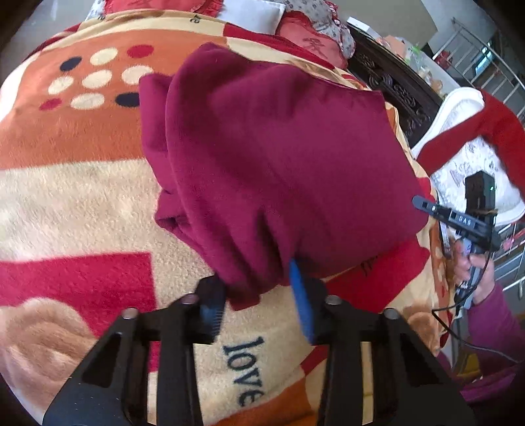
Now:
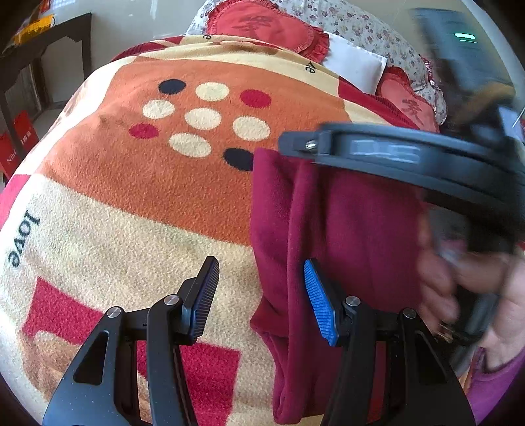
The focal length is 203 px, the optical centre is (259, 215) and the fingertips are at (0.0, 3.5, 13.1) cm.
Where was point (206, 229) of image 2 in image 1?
[104, 155]
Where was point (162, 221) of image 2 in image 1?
[69, 161]
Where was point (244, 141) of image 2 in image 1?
[132, 85]
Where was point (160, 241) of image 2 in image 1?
[69, 176]
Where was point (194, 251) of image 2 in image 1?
[96, 174]
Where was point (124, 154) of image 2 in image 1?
[36, 125]
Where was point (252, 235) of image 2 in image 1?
[144, 146]
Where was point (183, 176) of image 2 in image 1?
[83, 124]
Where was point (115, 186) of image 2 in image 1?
[31, 150]
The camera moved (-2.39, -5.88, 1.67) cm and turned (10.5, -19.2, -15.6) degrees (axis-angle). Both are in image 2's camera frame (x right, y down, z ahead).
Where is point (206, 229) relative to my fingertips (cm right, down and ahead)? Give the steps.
In image 1: (104, 155)
Lens distortion: too large to triangulate
Depth ≈ 14.9 cm
Right of the camera = (x - centre x) * depth / focal length = (206 - 259) * 14.9 / 203 = -3.9 cm
Down from the camera = (y - centre y) * depth / focal length = (229 - 215) * 14.9 / 203 = 1.0 cm
From the fingertips = (right, down, depth) - fingertips = (-3.9, 1.0, 14.9) - (0.0, 3.5, 13.1) = (-3.9, -2.5, 1.8) cm
Between the fingers? no
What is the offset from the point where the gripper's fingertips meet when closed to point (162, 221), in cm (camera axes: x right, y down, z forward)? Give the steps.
In image 1: (69, 161)
Lens distortion: too large to triangulate
Depth ≈ 14.0 cm
Right of the camera ≈ -7.3 cm
Down from the camera ≈ 0.5 cm
From the fingertips = (right, down, depth) - fingertips = (-7.3, 0.5, 14.0) - (0.0, 3.5, 13.1) = (-7.3, -3.0, 0.9) cm
Between the fingers? no
